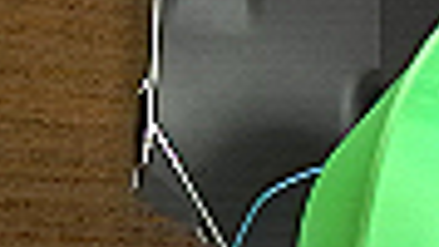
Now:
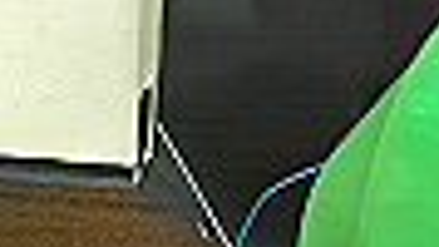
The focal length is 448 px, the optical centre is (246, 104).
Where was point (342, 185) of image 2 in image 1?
on the gripper
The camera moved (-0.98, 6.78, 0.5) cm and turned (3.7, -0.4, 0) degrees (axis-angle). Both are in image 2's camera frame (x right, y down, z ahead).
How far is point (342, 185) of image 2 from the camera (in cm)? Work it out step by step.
Match in image 1: it moves with the camera, so can't triangulate
Estimated depth: about 18.7 cm
